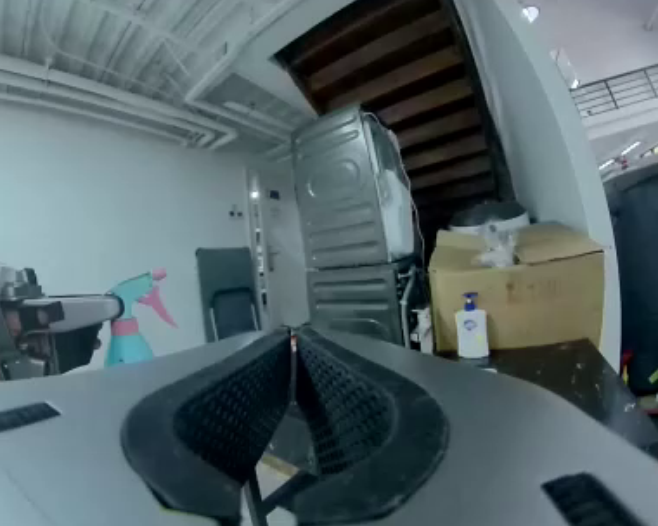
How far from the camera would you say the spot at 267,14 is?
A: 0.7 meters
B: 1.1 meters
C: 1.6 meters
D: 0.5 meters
B
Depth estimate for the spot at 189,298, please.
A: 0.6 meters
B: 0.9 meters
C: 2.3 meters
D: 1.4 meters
C
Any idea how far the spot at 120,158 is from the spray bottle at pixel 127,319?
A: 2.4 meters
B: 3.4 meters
A
